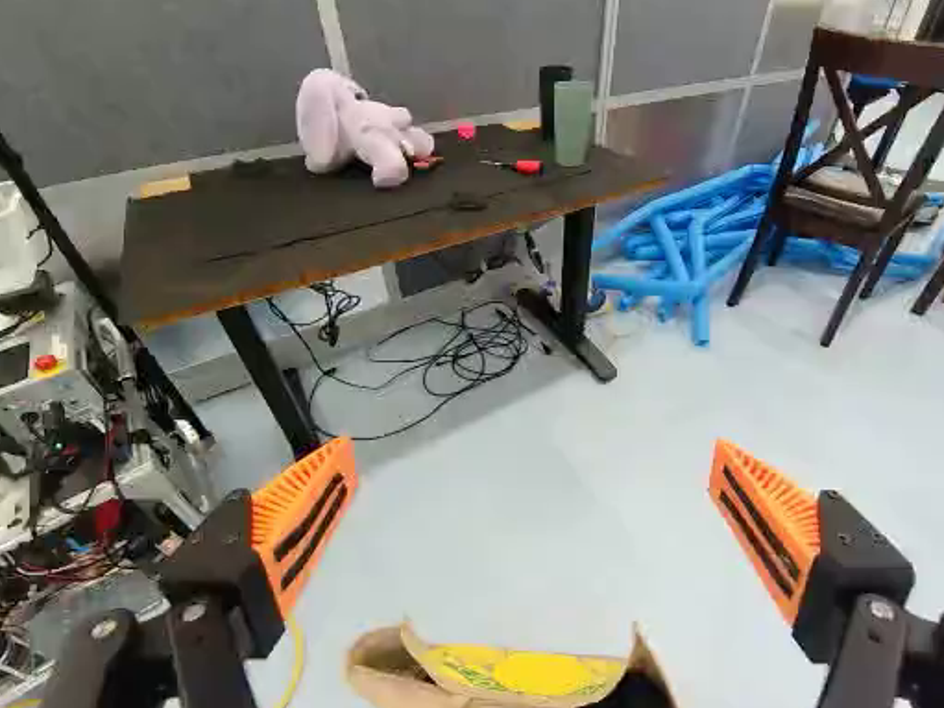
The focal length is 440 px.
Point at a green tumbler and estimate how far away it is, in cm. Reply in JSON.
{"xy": [573, 95], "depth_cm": 93.7}
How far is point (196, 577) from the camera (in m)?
0.108
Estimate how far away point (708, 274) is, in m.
1.637
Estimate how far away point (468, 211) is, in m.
0.811
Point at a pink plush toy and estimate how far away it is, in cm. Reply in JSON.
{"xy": [342, 126], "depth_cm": 82.4}
